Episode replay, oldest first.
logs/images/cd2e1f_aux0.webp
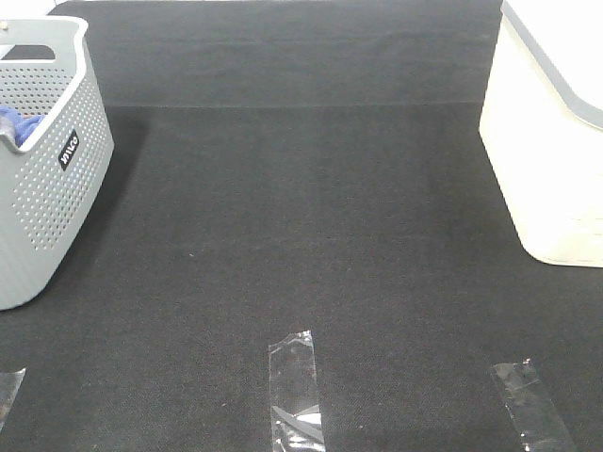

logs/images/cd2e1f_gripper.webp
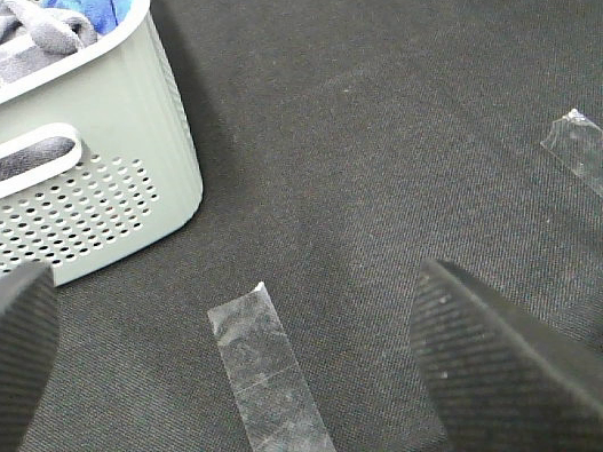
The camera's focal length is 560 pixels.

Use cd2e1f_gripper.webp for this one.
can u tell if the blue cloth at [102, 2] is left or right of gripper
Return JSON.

{"estimate": "left"}

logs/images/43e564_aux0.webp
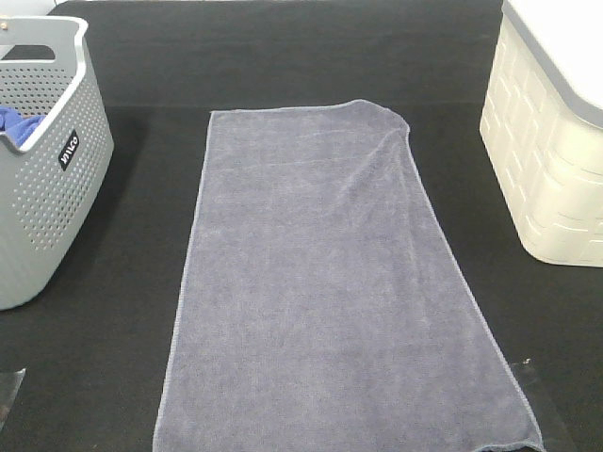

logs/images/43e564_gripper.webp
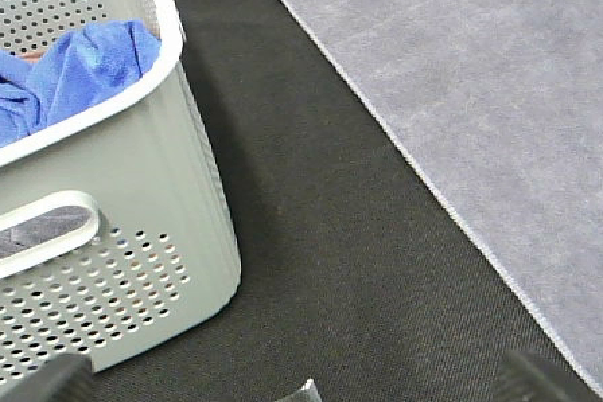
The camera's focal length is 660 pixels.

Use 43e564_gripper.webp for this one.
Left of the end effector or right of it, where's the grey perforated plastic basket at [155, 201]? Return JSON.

{"estimate": "left"}

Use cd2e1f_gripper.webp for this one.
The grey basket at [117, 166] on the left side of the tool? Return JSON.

{"estimate": true}

